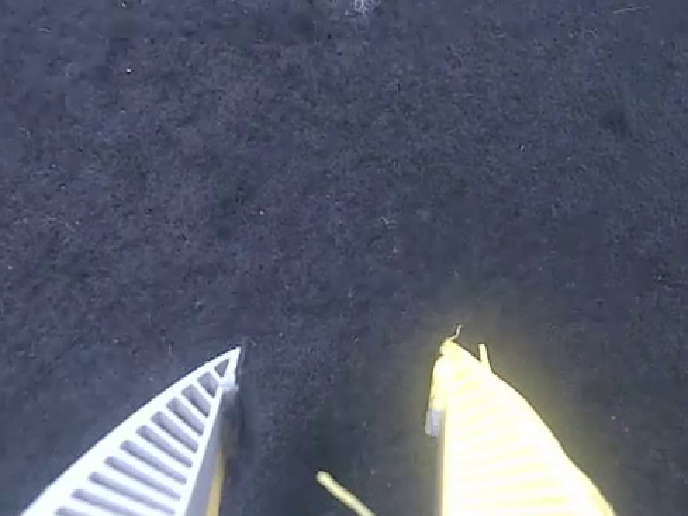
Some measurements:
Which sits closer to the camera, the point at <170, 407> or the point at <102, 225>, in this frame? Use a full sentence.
From the camera's viewpoint, the closer of the point at <170, 407> and the point at <102, 225> is the point at <170, 407>.
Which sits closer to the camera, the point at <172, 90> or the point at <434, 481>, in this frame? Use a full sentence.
From the camera's viewpoint, the closer of the point at <172, 90> and the point at <434, 481> is the point at <434, 481>.
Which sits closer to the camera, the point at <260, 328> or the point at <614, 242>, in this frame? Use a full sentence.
From the camera's viewpoint, the closer of the point at <260, 328> and the point at <614, 242> is the point at <260, 328>.
